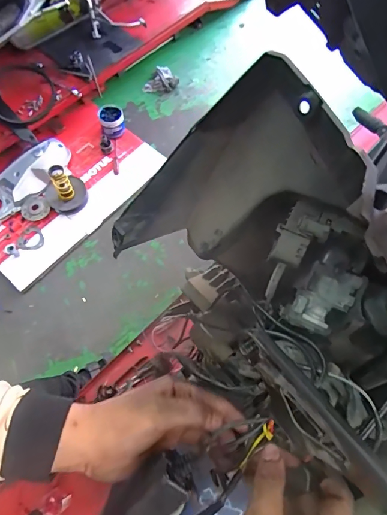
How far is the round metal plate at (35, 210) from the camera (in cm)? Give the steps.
Opposite edges: (20, 208), (50, 208)
Physical span: about 11.7 cm
Apparent span = 50 - 20 = 30 px
Focal length: about 360 px
Distance from the camera = focal length * physical span / apparent span = 360 * 11.7 / 30 = 140.4 cm
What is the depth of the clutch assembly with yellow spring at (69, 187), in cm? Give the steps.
Opposite edges: (61, 166), (61, 214)
Physical span: about 19.0 cm
Apparent span = 214 - 166 = 48 px
Distance from the camera = focal length * physical span / apparent span = 360 * 19.0 / 48 = 142.5 cm
